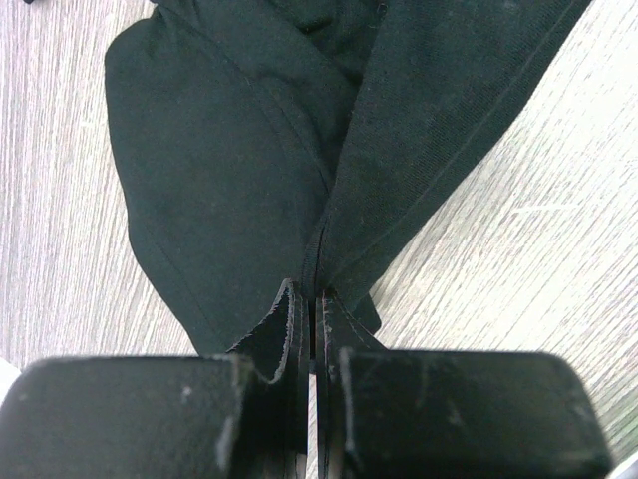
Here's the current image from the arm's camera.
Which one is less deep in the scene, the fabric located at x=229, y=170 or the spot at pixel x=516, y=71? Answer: the spot at pixel x=516, y=71
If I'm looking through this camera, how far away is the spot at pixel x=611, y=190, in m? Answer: 0.152 meters
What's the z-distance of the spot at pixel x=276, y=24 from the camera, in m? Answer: 0.167 meters
